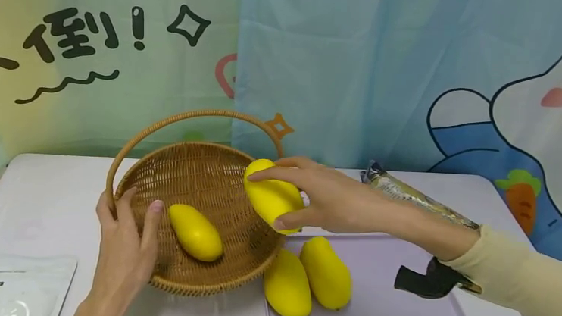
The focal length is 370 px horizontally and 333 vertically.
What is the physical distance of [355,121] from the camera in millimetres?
733

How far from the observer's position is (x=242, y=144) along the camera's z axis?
2.613 feet

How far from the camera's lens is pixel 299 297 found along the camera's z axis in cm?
55.7

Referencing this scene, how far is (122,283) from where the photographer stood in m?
0.427

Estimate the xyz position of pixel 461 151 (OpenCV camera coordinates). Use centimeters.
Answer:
(36.2, -1.9, 82.9)

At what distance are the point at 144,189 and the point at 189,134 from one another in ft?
0.689

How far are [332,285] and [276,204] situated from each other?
20.5 centimetres

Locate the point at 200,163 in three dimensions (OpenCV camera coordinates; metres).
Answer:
(-0.148, 0.011, 0.682)

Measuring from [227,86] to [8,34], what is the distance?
367 mm

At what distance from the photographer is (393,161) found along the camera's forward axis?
2.869ft

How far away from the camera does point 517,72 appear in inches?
26.77

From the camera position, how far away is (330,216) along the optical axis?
390mm

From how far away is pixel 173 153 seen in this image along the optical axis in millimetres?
640

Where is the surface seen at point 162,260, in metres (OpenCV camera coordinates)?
(-0.185, 0.178, 0.581)

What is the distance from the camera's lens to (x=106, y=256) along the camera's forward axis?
443mm

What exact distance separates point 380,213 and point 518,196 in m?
0.611
